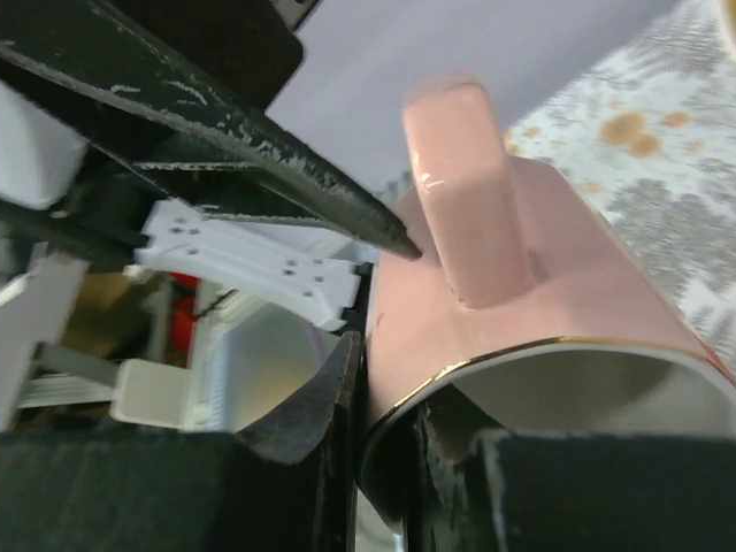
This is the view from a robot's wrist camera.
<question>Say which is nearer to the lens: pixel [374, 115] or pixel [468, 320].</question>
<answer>Pixel [468, 320].</answer>
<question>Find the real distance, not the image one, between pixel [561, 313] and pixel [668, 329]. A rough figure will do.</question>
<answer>2 centimeters.</answer>
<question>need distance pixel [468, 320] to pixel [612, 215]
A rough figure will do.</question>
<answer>47 centimeters.</answer>
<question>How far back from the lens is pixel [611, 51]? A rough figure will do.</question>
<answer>61 centimeters.</answer>
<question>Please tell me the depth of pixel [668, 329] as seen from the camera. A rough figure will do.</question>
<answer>9 centimeters.</answer>
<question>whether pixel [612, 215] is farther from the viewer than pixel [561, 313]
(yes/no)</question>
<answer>Yes.</answer>
